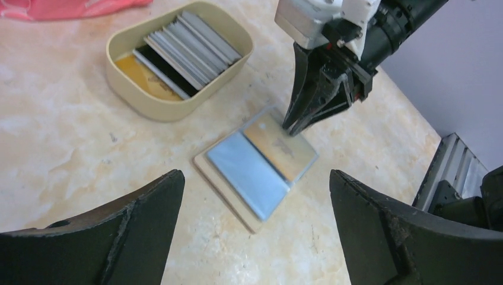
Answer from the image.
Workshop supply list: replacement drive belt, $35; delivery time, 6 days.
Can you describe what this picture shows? A black and white robotic gripper reaches down to a flat rectangular item on a table, with a bin of thin flat pieces nearby and two dark gripper fingers in the foreground.
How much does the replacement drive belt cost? $35
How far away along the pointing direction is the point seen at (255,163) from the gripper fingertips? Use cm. I'd say 9.4 centimeters.
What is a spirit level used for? It is used to check whether a surface is perfectly horizontal or vertical.
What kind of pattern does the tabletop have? It has a pale, marble-like pattern with faint mottled veins.
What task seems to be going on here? A robot seems to be handling flat rectangular items on a table.
